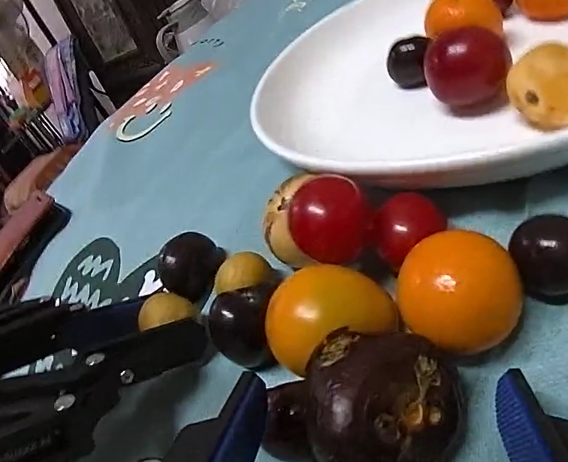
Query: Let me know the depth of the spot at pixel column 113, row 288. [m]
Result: 0.264
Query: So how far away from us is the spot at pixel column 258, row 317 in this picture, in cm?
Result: 16.1
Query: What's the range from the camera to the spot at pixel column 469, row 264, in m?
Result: 0.117
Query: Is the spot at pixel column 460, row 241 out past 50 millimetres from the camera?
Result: Yes
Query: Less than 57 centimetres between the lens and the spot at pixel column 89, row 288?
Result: Yes
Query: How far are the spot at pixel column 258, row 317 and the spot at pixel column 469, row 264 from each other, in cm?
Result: 7.7
